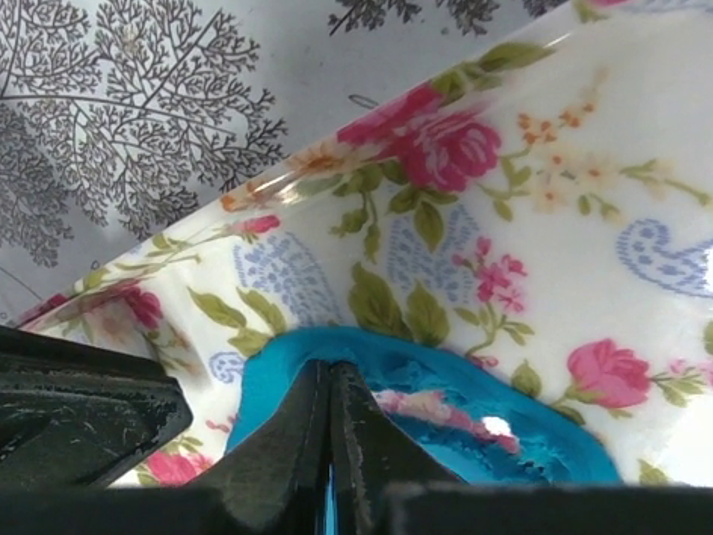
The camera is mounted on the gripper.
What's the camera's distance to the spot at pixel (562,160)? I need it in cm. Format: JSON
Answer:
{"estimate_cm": 10.6}
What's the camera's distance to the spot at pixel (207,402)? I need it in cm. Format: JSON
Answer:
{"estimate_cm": 18.1}
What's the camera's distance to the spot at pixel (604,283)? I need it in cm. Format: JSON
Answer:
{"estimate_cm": 11.4}
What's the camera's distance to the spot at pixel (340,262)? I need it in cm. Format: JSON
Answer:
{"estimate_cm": 13.5}
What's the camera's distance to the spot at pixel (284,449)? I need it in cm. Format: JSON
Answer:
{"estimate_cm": 9.0}
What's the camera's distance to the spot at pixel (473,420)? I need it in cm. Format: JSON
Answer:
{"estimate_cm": 14.0}
